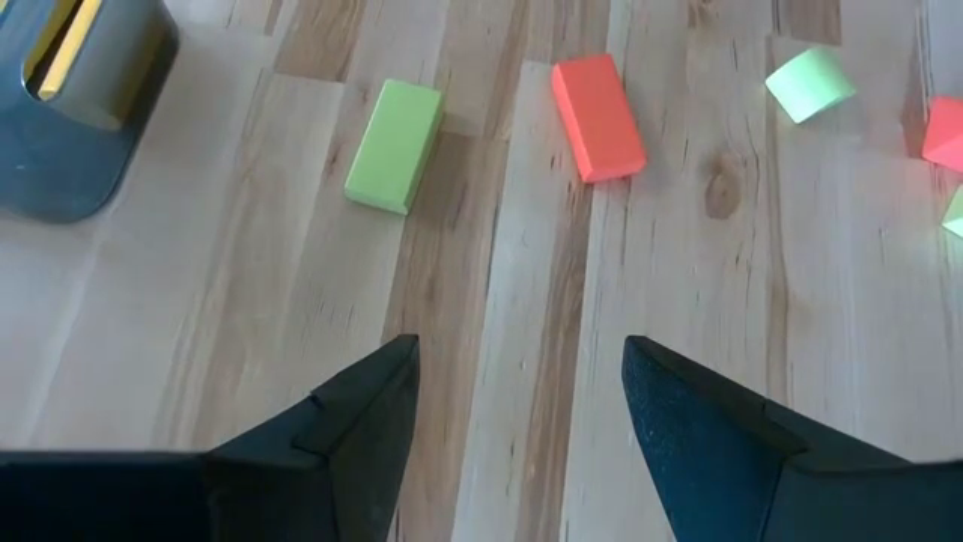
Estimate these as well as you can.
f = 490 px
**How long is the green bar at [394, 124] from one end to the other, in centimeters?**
6.3

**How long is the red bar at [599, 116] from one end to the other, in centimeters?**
6.4

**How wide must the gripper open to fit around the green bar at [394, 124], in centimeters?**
3.1

